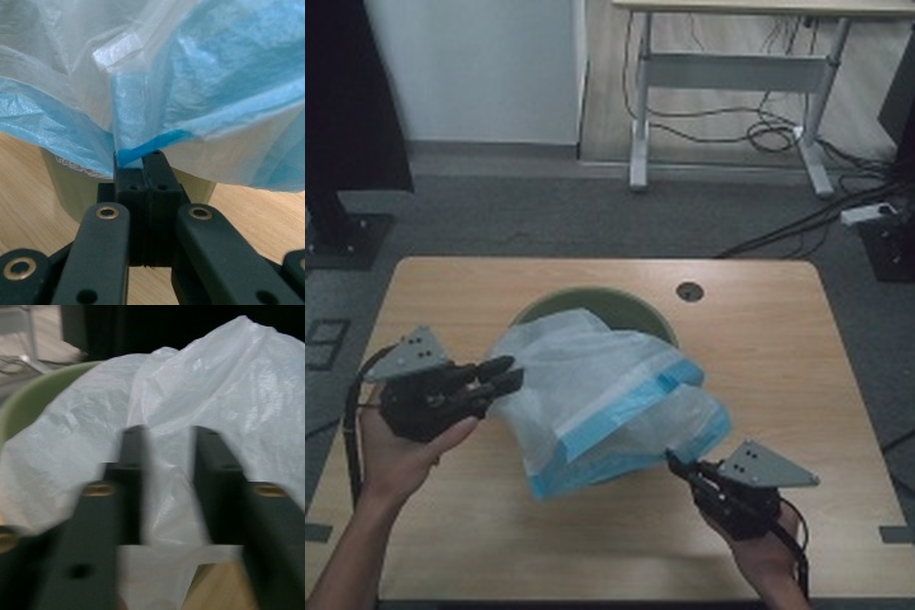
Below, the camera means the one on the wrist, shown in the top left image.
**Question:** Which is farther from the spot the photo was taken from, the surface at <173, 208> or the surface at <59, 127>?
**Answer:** Measured from the camera, the farther of the surface at <173, 208> and the surface at <59, 127> is the surface at <59, 127>.

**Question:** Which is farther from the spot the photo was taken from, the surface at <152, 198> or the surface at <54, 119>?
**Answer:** Measured from the camera, the farther of the surface at <152, 198> and the surface at <54, 119> is the surface at <54, 119>.

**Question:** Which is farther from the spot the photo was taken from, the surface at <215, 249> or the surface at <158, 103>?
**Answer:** Measured from the camera, the farther of the surface at <215, 249> and the surface at <158, 103> is the surface at <158, 103>.

